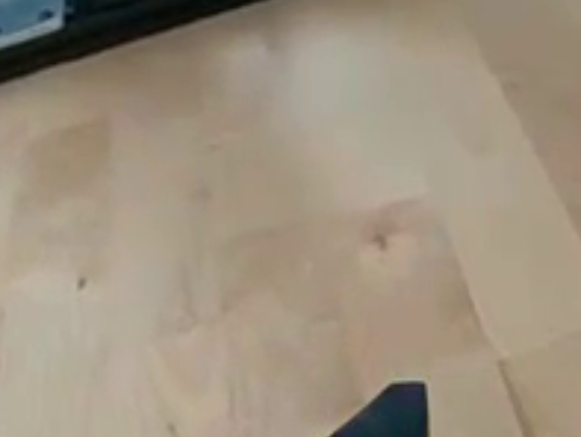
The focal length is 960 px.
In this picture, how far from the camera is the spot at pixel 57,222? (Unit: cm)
45.9 cm
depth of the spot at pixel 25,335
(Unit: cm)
40.7 cm
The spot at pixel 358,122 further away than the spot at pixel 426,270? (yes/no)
Yes
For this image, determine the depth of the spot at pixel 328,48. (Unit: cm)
49.9 cm
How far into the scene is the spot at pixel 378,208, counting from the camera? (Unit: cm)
39.8 cm
